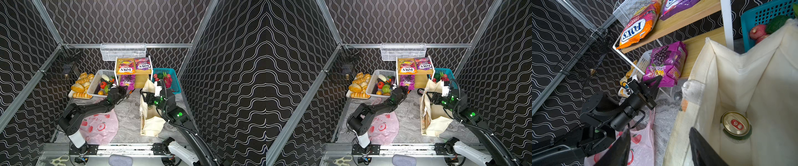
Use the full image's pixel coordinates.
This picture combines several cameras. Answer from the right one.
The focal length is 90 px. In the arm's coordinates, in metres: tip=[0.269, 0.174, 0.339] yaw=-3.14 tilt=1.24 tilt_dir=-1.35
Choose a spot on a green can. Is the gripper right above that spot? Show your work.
Green can: pixel (736, 126)
Where the gripper would land: (683, 143)
Gap right in the picture ≈ 0.088 m
Gap up in the picture ≈ 0.044 m
Picture right, in the arm's axes = (cos(yaw), sin(yaw)) = (cos(-3.14), sin(-3.14)) = (-1.000, -0.002)
Picture up, in the arm's axes = (-sin(yaw), cos(yaw)) = (0.002, -1.000)
Move = gap right × picture right + gap up × picture up = 0.088 × (-1.000, -0.002) + 0.044 × (0.002, -1.000) = (-0.088, -0.044) m
Target = tip + move = (0.269, 0.174) + (-0.088, -0.044) = (0.181, 0.130) m
Distance to move = √((-0.088)² + (-0.044)²) = 0.098 m
Lined up (within 0.02 m)? 0.098 ≥ 0.02, so no
